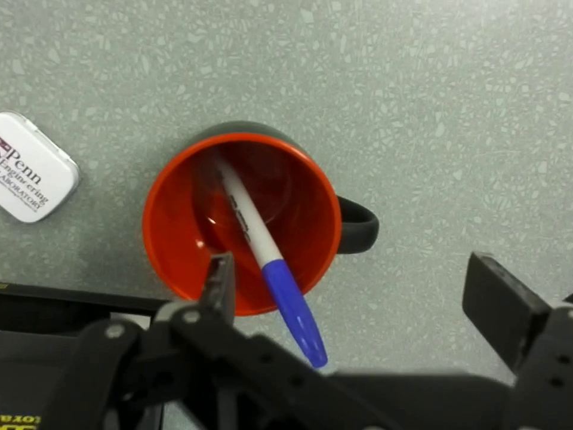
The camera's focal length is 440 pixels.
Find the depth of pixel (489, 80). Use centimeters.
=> Depth: 26.7 centimeters.
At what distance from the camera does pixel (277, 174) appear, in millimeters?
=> The depth is 267 millimeters.
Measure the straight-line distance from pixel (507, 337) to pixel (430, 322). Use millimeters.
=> Around 197 millimeters.
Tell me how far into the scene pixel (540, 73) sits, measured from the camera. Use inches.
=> The depth is 10.6 inches.
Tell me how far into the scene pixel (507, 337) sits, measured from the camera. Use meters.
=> Pixel (507, 337) sits about 0.136 meters away.
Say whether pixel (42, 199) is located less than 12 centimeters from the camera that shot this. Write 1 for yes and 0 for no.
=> 0
